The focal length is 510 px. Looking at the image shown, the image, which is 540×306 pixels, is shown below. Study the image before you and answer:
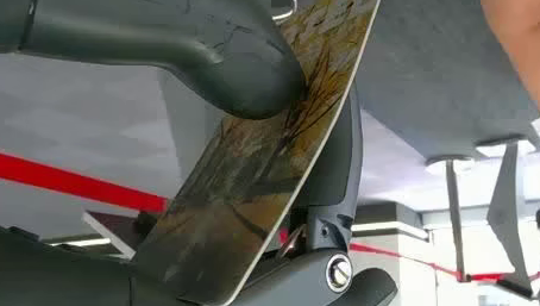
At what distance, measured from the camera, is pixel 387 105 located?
269.4cm

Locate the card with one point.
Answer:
(269,151)

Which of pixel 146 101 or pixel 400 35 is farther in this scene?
pixel 146 101

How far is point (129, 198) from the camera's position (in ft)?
4.230

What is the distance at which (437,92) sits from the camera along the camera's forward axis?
2.542 metres

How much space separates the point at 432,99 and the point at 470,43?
0.551m

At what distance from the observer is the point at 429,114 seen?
2794 mm

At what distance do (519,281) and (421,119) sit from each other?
39.92 inches

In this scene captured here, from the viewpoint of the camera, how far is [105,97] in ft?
9.086

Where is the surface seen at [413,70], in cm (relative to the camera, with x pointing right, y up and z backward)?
(65.7, 37.5, -234.0)

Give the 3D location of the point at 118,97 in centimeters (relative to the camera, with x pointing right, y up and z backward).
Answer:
(-80.8, 29.8, -275.6)

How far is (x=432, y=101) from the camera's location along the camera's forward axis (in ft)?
8.668

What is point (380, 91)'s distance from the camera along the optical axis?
2.536 metres

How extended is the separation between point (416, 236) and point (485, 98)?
2.252 m

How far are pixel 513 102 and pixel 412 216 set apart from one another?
2188mm

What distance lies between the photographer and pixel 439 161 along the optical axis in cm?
354.9
